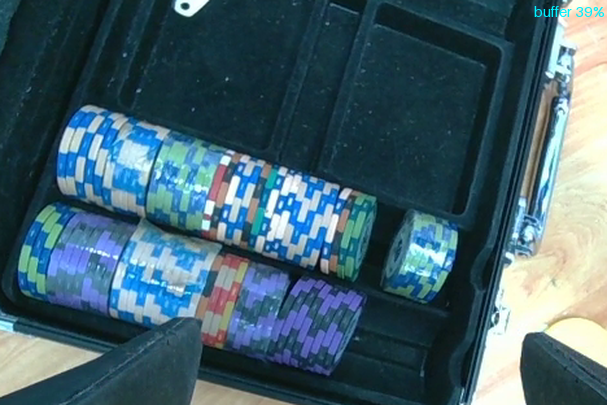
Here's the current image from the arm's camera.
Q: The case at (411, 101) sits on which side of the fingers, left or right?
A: Right
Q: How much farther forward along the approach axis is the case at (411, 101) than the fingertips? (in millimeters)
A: 173 mm
